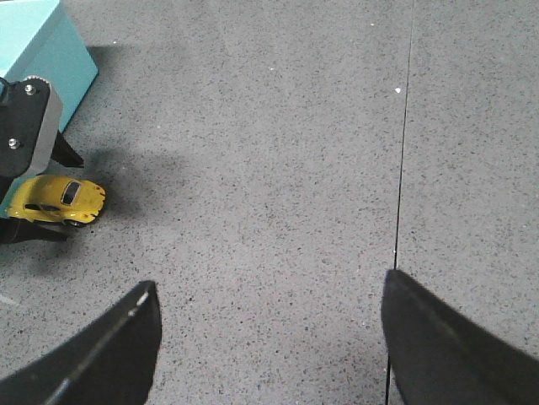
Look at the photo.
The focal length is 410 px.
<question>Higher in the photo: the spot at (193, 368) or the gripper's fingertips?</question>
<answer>The gripper's fingertips.</answer>
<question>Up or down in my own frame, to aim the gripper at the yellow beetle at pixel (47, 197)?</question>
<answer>Down.</answer>
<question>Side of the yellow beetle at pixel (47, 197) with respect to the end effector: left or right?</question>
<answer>Left.</answer>
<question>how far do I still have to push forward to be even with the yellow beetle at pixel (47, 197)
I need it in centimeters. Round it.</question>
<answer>28 centimeters.</answer>
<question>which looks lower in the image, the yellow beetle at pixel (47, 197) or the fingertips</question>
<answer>The fingertips.</answer>
